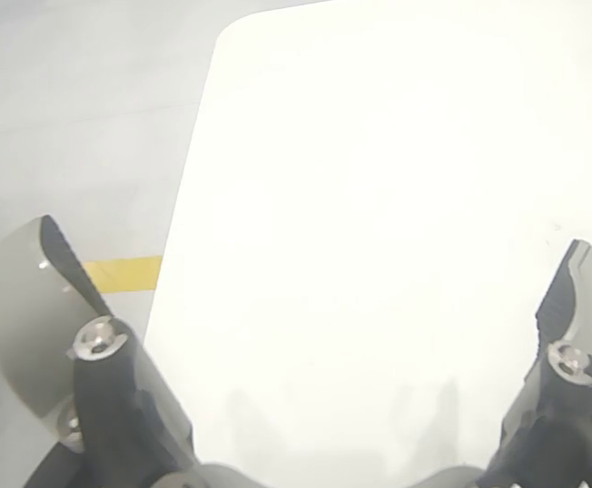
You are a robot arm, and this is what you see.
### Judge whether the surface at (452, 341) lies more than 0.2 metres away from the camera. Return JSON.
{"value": true}

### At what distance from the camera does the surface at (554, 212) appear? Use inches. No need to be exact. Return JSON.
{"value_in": 12}

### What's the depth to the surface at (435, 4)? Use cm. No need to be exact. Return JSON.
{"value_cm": 47}

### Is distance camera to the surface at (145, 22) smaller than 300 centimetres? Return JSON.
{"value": true}

